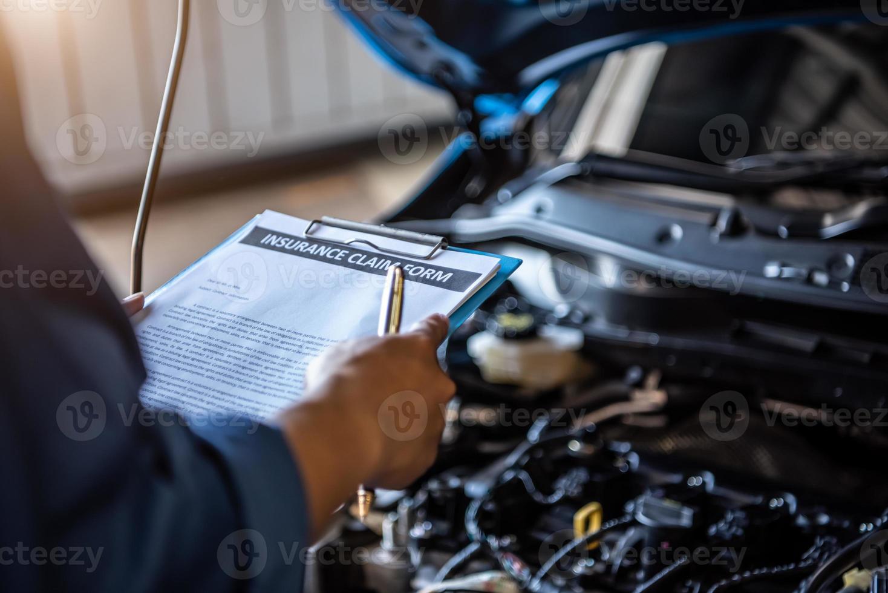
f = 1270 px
At full length, the gold pen measures close to 16.0 cm.
The gold pen has a width of 1.1 cm.
